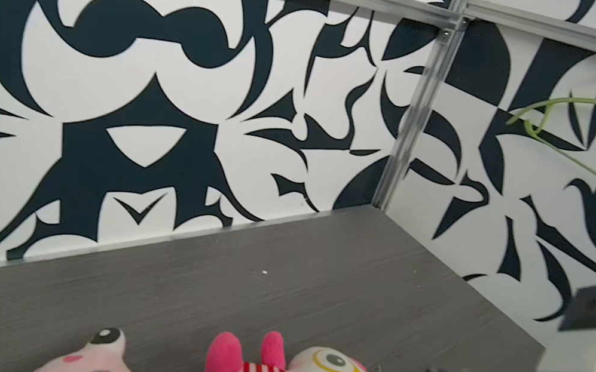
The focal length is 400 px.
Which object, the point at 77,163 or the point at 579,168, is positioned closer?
the point at 77,163

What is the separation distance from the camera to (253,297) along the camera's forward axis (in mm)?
601

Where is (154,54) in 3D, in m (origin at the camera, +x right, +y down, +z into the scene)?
(-0.195, -0.167, 0.517)

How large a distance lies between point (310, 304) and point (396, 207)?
46.2cm

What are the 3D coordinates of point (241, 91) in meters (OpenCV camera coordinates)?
(-0.093, -0.143, 0.633)

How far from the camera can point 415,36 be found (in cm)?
82.3

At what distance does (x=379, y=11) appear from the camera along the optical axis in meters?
0.734

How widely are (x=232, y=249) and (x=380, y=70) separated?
1.437 feet

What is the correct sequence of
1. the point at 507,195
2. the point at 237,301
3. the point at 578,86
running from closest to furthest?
the point at 237,301
the point at 578,86
the point at 507,195

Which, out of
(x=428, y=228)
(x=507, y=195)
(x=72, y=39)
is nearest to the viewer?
(x=72, y=39)

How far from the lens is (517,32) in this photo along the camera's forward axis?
2.577 ft

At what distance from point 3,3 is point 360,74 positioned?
582 mm

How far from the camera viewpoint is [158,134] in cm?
57.5

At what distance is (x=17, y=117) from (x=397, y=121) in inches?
29.02

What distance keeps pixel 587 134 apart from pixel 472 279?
1.103 ft

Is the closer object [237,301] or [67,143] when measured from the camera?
[67,143]

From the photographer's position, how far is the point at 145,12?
1.590 ft

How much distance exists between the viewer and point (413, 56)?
0.852m

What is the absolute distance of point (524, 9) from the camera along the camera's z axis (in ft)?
2.546

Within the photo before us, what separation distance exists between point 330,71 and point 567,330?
1.989 ft

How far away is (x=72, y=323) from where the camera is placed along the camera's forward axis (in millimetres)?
466

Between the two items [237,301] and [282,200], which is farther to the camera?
[282,200]

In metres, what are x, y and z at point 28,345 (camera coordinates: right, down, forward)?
(-0.300, 0.166, 0.426)
